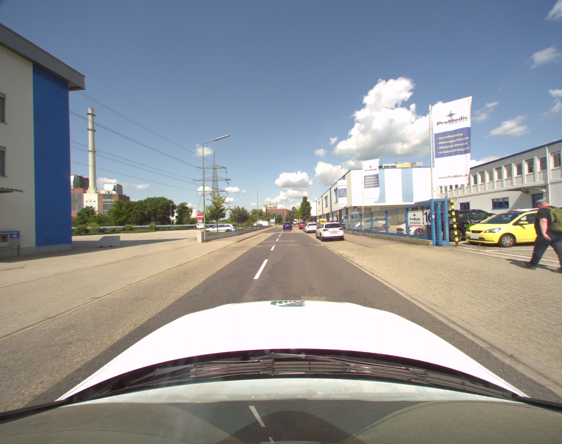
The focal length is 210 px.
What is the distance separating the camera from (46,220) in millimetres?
13771

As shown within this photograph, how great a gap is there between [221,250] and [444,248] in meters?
11.1

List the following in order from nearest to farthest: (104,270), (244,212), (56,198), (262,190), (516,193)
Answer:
(104,270) < (56,198) < (516,193) < (244,212) < (262,190)

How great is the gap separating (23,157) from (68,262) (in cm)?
893

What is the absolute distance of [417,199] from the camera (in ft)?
123

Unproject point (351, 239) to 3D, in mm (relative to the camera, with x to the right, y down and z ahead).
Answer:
(5038, 1426, 16027)

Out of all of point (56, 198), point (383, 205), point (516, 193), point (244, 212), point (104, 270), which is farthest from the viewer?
point (383, 205)

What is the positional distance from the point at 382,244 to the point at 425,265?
532cm

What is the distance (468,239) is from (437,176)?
3.28 metres

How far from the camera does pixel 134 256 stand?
11.0 m

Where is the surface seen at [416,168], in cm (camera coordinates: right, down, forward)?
(2348, -922, 3747)

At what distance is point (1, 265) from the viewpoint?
9134 mm

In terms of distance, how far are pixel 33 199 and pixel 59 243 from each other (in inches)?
124

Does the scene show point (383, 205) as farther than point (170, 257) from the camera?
Yes

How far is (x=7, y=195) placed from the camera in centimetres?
1200

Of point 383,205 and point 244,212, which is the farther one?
point 383,205

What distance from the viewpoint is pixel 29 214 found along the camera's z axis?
12945 millimetres

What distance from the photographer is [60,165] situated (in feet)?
47.9

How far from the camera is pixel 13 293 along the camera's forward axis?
5.29m

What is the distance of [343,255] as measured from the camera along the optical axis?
32.4ft

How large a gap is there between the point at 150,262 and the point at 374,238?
45.5 ft

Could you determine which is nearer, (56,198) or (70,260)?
(70,260)

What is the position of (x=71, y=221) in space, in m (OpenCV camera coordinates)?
(-15.40, 0.05, 15.20)
